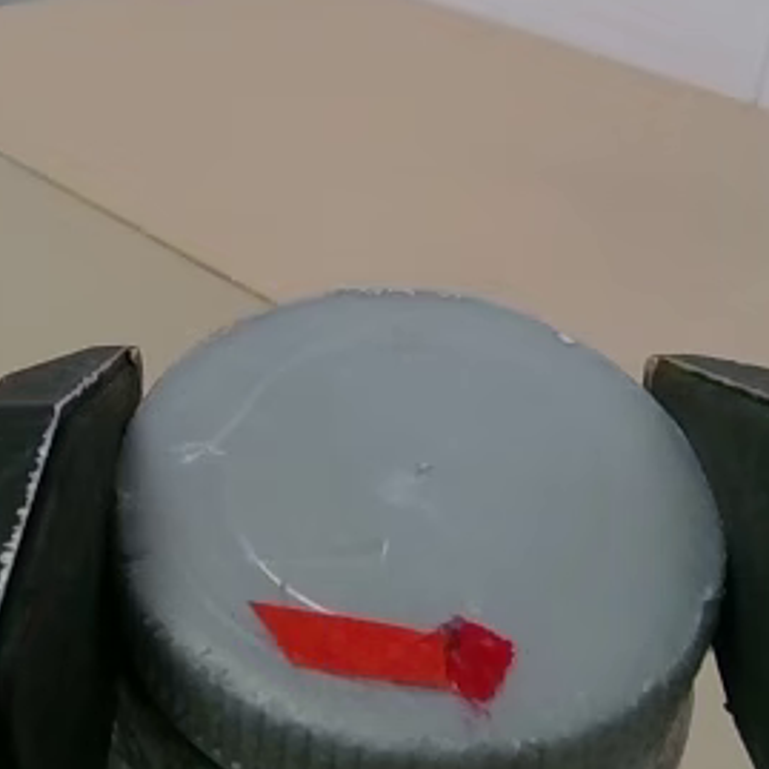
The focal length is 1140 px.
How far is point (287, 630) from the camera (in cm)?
7.3
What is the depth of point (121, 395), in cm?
9.0
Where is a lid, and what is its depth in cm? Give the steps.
Pixel: (413, 527)
Endpoints: (119, 530), (708, 648)
Size in pixels = √((708 − 119)² + (648 − 530)²) = 601 px
Actual size ≈ 4.1 cm
Distance = focal length × actual size ÷ size in pixels = 1140 × 4.1 ÷ 601 = 7.8 cm
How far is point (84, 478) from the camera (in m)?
0.078
